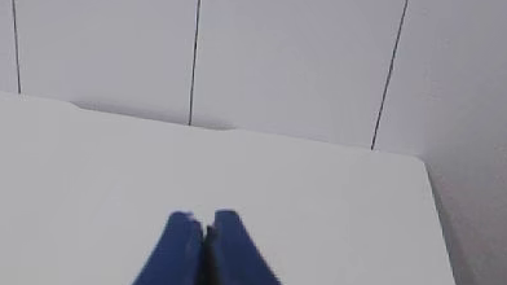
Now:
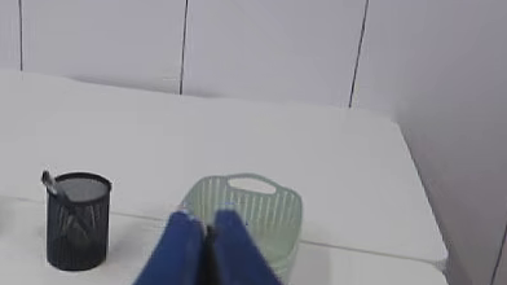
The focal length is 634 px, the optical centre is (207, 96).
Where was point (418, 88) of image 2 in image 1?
[449, 130]
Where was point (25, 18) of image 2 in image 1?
[21, 40]
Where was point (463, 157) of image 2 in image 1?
[494, 201]
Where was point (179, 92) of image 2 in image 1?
[188, 122]
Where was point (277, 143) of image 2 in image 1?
[293, 203]
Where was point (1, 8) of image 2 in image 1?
out of view
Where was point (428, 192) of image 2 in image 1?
[454, 232]
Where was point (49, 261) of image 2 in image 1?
out of view
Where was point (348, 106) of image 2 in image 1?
[371, 148]
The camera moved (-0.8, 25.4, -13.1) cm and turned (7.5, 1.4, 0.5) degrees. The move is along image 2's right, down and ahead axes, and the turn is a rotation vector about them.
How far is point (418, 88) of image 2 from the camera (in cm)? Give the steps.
Same point in image 1: (449, 130)
Lens distortion: small
Corrected for the turn = (449, 130) rotated by (-7.5, -1.4, -0.5) degrees = (436, 212)
Parallax in y = 212 - 88 = 124 px
Pixels from centre = 212 - 96 = 116 px
Depth = (focal length · move down - pixels from centre · move ahead) / parallax = (634 · 25.4 - 116 · (-13.1)) / 124 = (16103.6 - (-1519.6)) / 124 = 17623.2 / 124 = 142.1 cm
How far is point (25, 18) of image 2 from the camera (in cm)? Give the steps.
Same point in image 1: (21, 40)
Lens distortion: small
Corrected for the turn = (21, 40) rotated by (-7.5, -1.4, -0.5) degrees = (4, 125)
Parallax in y = 125 - 18 = 107 px
Pixels from centre = 125 - 96 = 29 px
Depth = (focal length · move down - pixels from centre · move ahead) / parallax = (634 · 25.4 - 29 · (-13.1)) / 107 = (16103.6 - (-379.9)) / 107 = 16483.5 / 107 = 154.1 cm
